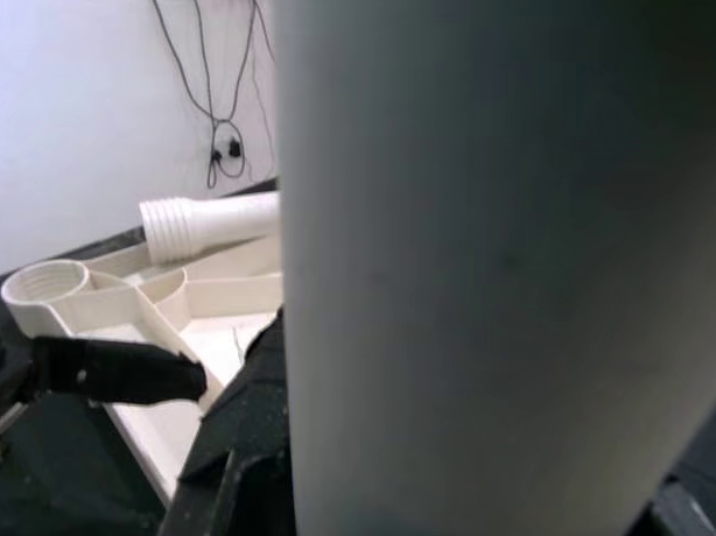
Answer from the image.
**Question:** Tell me how far into the scene the spot at (126, 252) sits, measured from the camera. A rough figure will do. Answer in a sentence.
**Answer:** The depth is 427 mm.

**Question:** What is the direct line distance between the spot at (655, 230) and the spot at (126, 252)? A rough figure will do. Tell me briefly.
**Answer:** Roughly 450 mm in a straight line.

**Question:** How much distance separates the camera from the spot at (57, 457)? A rough figure will do. Tell me briefly.
**Answer:** Around 267 mm.

